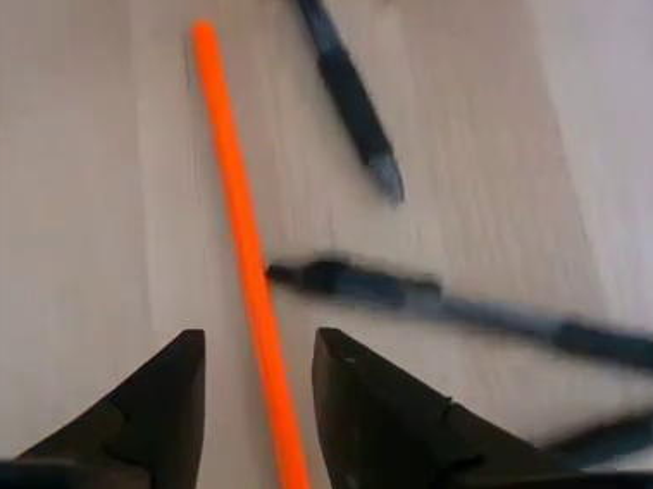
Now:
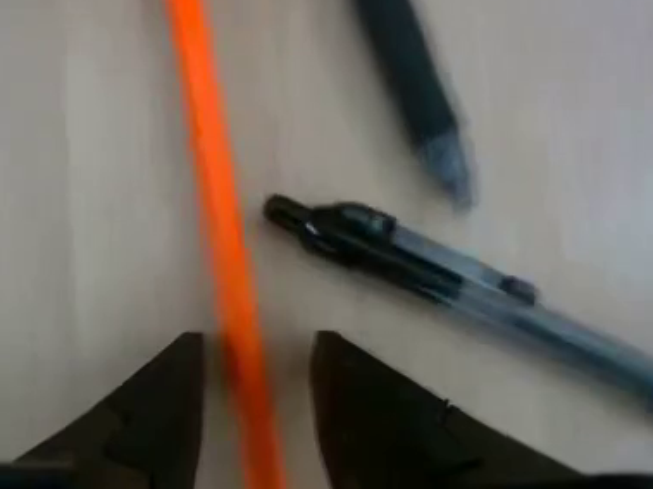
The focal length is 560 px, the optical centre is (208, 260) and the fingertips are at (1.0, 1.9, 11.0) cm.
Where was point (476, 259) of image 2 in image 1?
[408, 264]
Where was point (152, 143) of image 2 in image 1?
[197, 178]
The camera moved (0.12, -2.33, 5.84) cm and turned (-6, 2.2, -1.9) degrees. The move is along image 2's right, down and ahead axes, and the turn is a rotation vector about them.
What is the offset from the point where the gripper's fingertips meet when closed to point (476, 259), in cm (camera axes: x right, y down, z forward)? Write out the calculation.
Same point in image 1: (408, 264)
Lens distortion: small
Without the rotation = (408, 264) rotated by (6, -2.2, 1.9) degrees = (386, 212)
Disparity in x = 386 - 476 = -90 px
Pixels from centre = 386 - 208 = 178 px
Depth = (focal length · move right - pixels from centre · move ahead) / disparity = (560 · 0.12 - 178 · 5.84) / (-90) = (67.2 - 1039.52) / (-90) = -972.32 / (-90) = 10.8 cm
Right of the camera = (x - centre x) · depth / focal length = (476 - 208) · 10.8 / 560 = 5.2 cm
Down from the camera = (y - centre y) · depth / focal length = (259 - 260) · 10.8 / 560 = 0.0 cm
From the fingertips = (right, down, depth) - fingertips = (5.2, 0.0, 10.8) - (1.0, 1.9, 11.0) = (4.2, -1.9, -0.2) cm
Between the fingers? no
